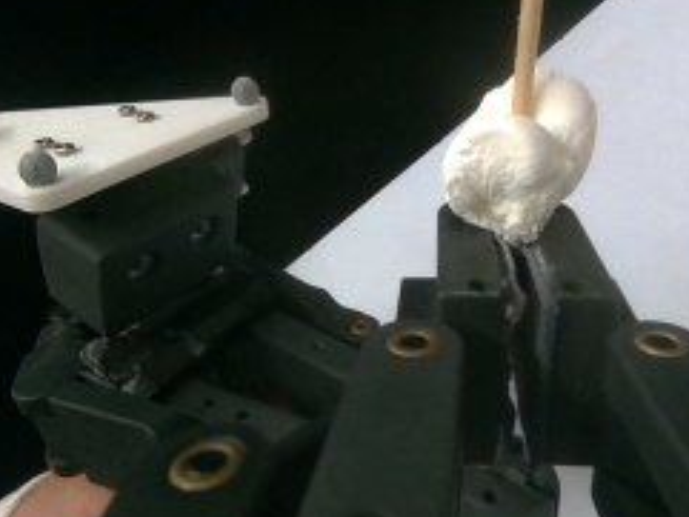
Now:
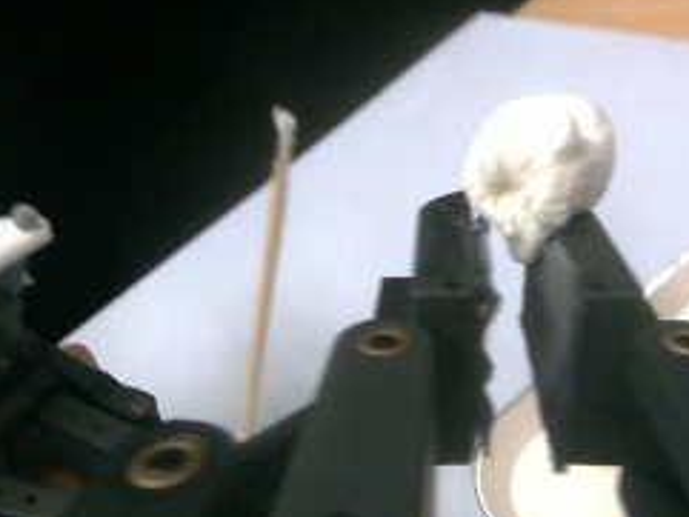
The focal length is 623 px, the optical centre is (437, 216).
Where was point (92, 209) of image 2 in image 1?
[274, 177]
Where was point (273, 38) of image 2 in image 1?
[437, 0]
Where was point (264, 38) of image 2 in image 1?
[428, 1]
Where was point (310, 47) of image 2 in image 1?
[473, 6]
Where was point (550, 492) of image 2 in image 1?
out of view
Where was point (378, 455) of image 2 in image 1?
on the gripper
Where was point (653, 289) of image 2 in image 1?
out of view
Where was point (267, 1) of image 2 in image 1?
out of view
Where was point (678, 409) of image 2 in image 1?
on the gripper
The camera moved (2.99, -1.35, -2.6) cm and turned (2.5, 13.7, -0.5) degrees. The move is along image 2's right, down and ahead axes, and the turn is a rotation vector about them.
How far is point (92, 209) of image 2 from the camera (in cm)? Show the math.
In image 1: (274, 177)
Lens distortion: small
Without the rotation = (274, 177) rotated by (-2.5, -13.7, 0.5) degrees = (101, 200)
Disparity in x = 101 - 92 = 9 px, too small to triangulate
Estimated depth ~ 88.1 cm
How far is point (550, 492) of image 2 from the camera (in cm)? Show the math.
In image 1: out of view, so can't triangulate
Estimated depth ~ 22.5 cm
